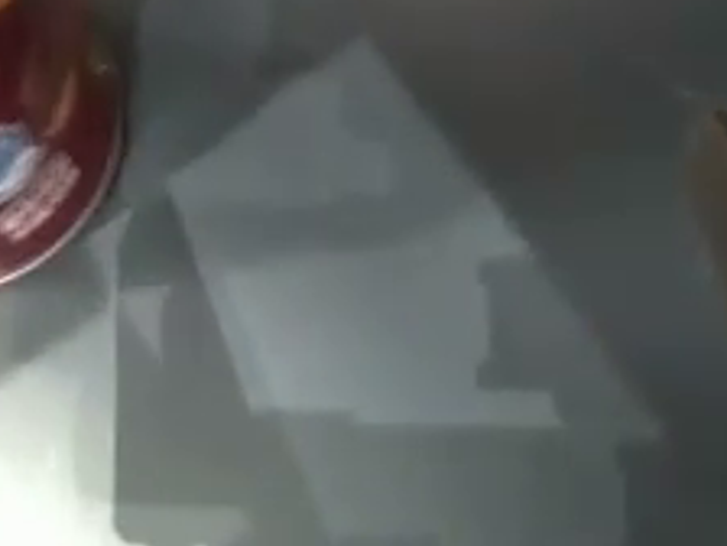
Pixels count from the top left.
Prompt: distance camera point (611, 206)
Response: 220 millimetres

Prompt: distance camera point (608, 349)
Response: 215 millimetres

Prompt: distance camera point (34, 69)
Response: 154 millimetres

